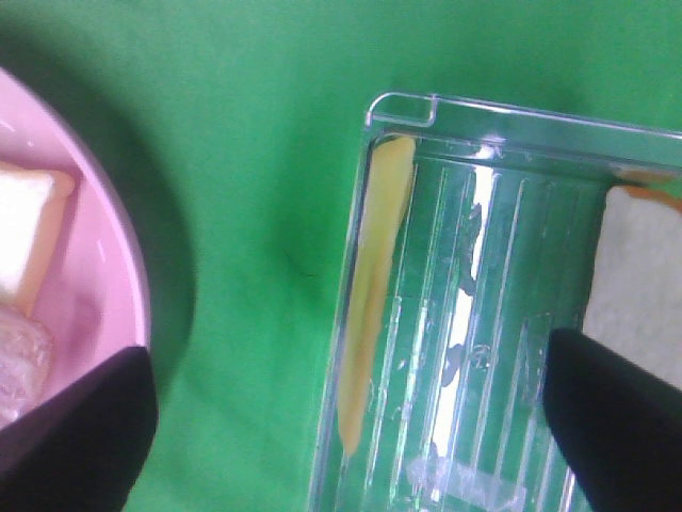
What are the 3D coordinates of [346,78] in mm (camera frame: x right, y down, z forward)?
(2, -62, 208)

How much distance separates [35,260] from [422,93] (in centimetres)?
15.6

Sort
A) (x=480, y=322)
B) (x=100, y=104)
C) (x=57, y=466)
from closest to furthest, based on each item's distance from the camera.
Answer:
(x=57, y=466)
(x=100, y=104)
(x=480, y=322)

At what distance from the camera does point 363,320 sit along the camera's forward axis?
5.80 inches

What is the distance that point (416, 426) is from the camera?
0.749 ft

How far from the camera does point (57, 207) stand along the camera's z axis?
0.628ft

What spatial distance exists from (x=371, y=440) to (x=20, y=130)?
181 mm

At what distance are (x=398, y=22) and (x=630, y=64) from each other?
0.313ft

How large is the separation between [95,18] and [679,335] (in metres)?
0.229

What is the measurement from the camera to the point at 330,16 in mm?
205

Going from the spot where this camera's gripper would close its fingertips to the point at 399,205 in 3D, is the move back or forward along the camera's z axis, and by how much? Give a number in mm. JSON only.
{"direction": "forward", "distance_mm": 27}

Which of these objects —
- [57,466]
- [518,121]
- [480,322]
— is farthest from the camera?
[480,322]

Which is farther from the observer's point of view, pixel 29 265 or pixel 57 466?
pixel 29 265

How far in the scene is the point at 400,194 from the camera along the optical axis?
0.147 m

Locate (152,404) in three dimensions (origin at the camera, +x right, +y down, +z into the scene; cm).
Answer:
(-4.2, 3.7, 11.9)

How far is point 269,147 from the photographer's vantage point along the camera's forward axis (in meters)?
0.210

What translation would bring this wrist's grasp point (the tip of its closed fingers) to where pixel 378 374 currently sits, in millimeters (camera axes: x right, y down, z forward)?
(16, 27, 105)

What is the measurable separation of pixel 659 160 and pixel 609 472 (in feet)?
0.396

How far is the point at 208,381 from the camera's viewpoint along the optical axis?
0.726ft

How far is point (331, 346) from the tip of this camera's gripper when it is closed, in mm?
96

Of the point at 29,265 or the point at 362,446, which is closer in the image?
the point at 29,265

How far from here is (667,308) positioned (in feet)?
0.578

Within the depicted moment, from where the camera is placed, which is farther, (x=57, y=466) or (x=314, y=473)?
(x=314, y=473)

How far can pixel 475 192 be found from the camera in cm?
21.8

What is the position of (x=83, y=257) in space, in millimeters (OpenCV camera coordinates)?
(-98, 8, 205)

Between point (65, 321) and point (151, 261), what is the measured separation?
40 mm

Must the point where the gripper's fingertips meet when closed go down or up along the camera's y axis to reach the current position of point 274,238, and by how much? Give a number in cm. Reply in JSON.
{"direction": "up", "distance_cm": 3.1}
